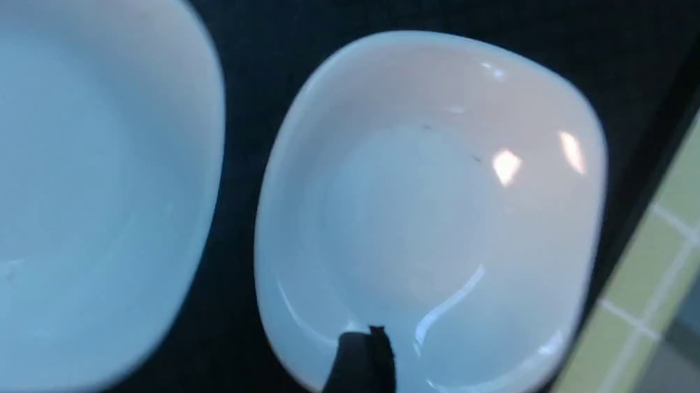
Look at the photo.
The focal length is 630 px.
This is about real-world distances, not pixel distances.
the spot at [40, 318] / the spot at [129, 319] distance: 1.1 in
the spot at [129, 319] range from camera: 7.9 in
foreground pick, the spot at [40, 318] vs the spot at [650, 50]: The spot at [40, 318]
the spot at [576, 206] z-depth: 9.3 in
distant one of the spot at [408, 204], the spot at [181, 106]: The spot at [408, 204]
lens-to-spot at [1, 337] distance: 7.4 in
